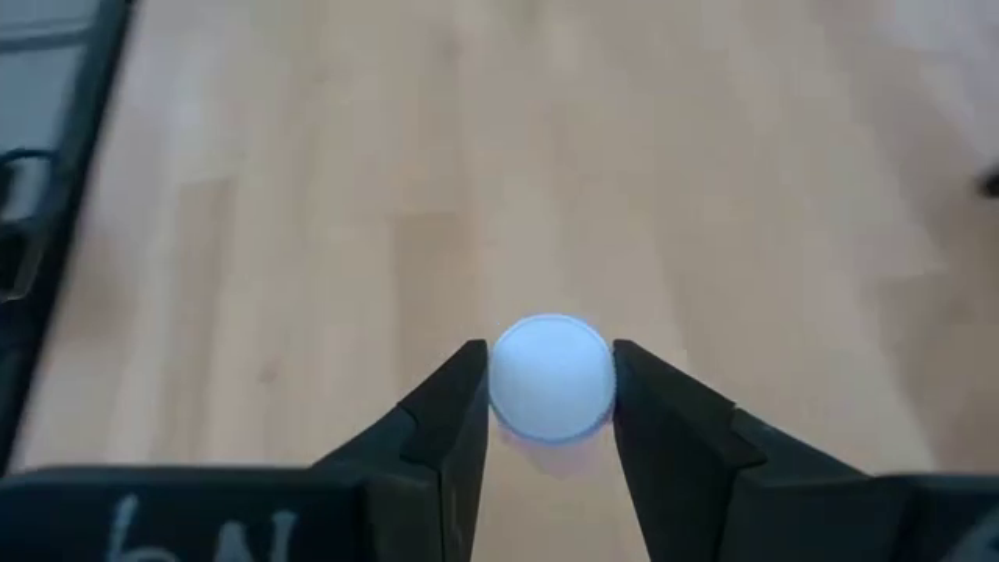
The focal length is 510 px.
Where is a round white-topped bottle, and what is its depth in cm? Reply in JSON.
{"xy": [550, 377], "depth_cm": 10.0}
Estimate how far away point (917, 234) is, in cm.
26.8
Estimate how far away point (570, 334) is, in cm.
10.4
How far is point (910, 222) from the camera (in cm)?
27.2
